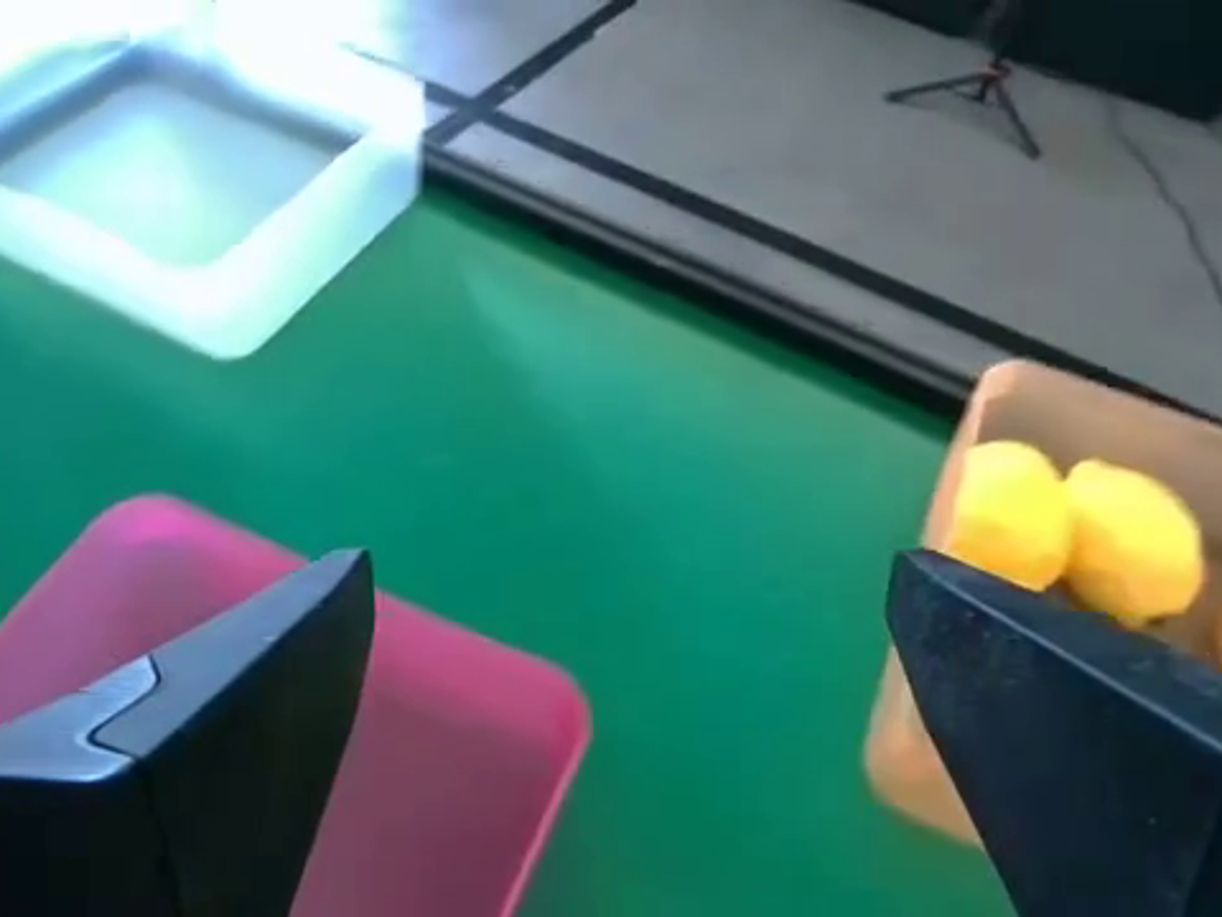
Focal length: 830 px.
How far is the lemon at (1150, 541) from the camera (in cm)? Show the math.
True size ~ 4.9 cm
Edges: (1074, 543), (1199, 540)
Apparent size = sqrt((1199 - 1074)**2 + (543 - 540)**2) = 125 px
Depth = focal length * true size / apparent size = 830 * 4.9 / 125 = 32.5 cm
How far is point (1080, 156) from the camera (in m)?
2.189
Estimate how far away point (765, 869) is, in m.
0.298
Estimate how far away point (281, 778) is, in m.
0.080
